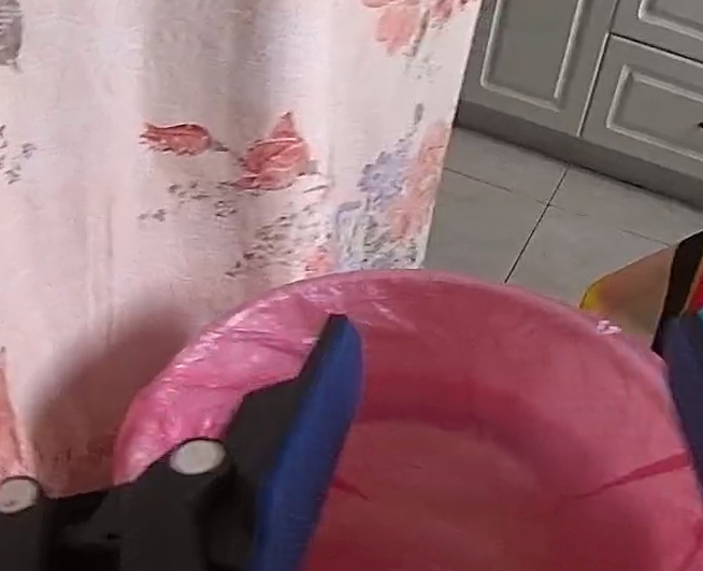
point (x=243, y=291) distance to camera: 37.1 cm
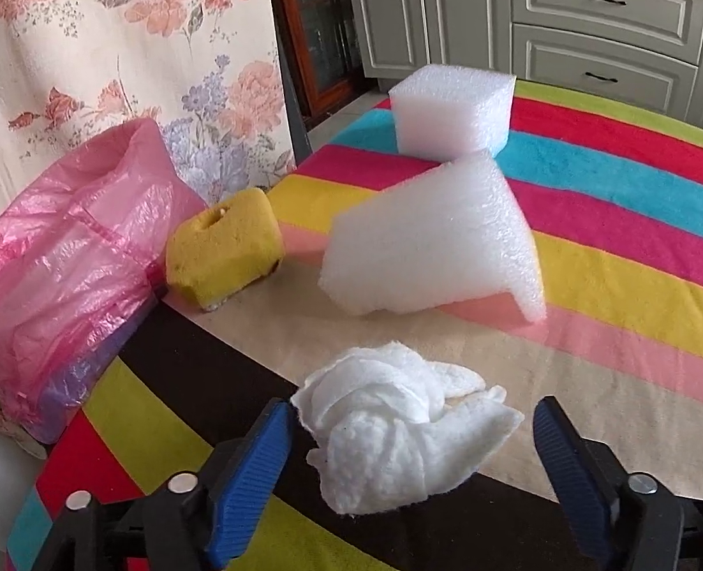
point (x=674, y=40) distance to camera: 81.1 cm
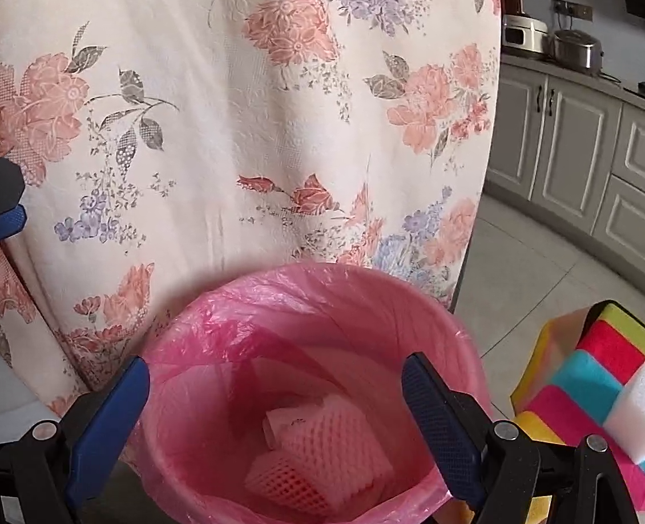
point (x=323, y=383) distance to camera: 39.8 cm
